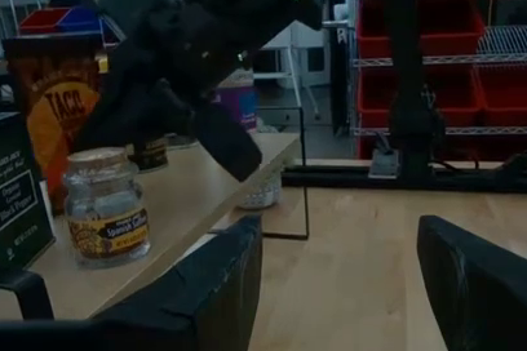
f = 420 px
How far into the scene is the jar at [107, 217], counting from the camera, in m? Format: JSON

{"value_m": 0.214}

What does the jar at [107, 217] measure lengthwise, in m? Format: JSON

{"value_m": 0.061}

